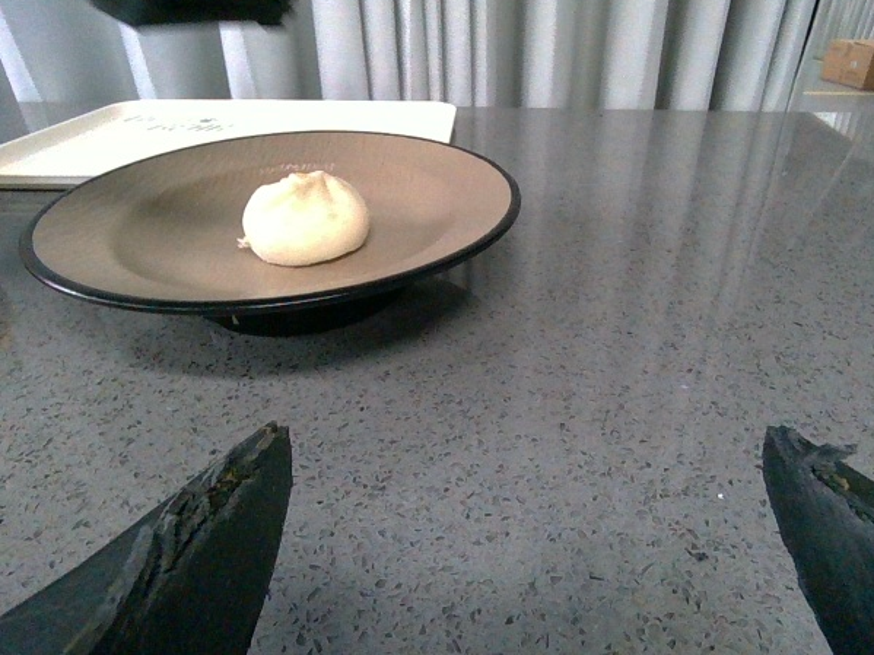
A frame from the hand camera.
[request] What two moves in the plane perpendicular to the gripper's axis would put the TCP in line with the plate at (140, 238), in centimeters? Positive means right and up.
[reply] (-16.8, -4.0)
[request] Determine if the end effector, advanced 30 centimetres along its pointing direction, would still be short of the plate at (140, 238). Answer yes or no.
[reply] No.
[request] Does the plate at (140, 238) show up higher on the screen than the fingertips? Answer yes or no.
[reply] Yes.
